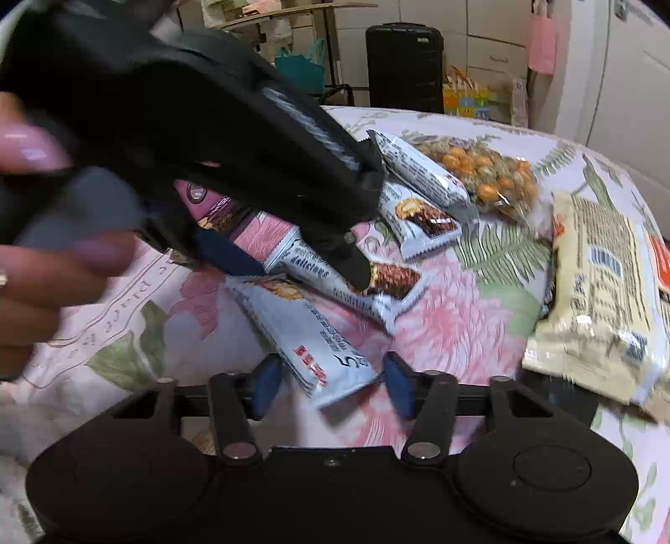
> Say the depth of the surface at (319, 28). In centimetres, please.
It's roughly 125.3 cm from the lens.
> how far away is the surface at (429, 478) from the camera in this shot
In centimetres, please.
The surface at (429, 478) sits about 5.0 cm away.
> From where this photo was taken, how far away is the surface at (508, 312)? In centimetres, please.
It's 17.2 cm away.
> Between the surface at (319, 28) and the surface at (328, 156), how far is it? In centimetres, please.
roughly 182.2 cm
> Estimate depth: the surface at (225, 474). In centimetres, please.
Roughly 5.0 cm from the viewpoint.
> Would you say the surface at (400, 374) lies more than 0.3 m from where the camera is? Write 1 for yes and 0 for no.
0
